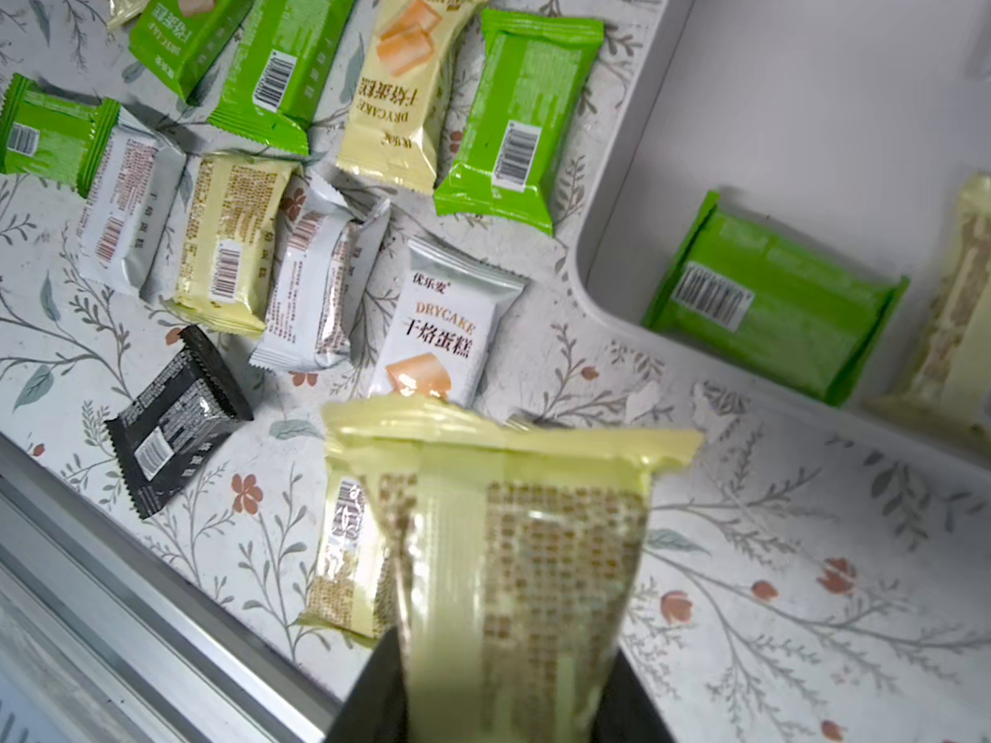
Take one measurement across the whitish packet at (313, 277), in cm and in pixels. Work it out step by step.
True size: about 3.9 cm
Edge pixels: (276, 267), (362, 292)
Size in pixels = sqrt((362 - 276)^2 + (292 - 267)^2) = 90 px
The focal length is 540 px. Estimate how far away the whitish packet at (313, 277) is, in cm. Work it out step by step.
Depth = focal length * true size / size in pixels = 540 * 3.9 / 90 = 23.4 cm
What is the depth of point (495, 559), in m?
0.07
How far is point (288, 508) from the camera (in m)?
0.26
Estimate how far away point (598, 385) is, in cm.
22.2
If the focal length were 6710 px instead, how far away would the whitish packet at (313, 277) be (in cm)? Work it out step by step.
Depth = focal length * true size / size in pixels = 6710 * 3.9 / 90 = 290.8 cm
